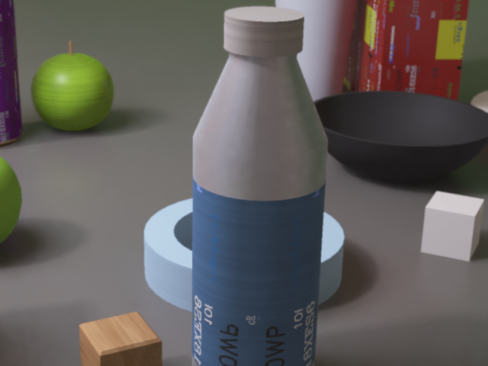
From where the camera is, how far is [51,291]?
47.2 centimetres

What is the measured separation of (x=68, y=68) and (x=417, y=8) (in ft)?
0.895

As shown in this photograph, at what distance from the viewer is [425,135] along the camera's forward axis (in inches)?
27.22

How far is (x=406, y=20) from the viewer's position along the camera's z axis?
0.713m

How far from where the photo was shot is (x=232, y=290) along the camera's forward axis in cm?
35.7

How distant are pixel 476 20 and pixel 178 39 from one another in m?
0.411

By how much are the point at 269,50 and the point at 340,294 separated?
18.4 centimetres

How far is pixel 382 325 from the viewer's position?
44.8cm

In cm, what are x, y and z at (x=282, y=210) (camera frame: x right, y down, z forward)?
(1.5, 1.0, 34.4)

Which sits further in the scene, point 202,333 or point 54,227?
point 54,227

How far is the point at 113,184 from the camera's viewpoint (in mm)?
616

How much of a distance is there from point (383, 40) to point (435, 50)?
4.3 cm

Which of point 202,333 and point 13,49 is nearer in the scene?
point 202,333

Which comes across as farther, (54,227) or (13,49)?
(13,49)

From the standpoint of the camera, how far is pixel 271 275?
0.353m

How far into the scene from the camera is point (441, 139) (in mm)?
682

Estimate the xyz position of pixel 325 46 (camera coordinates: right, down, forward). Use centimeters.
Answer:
(6.9, -11.5, 77.0)
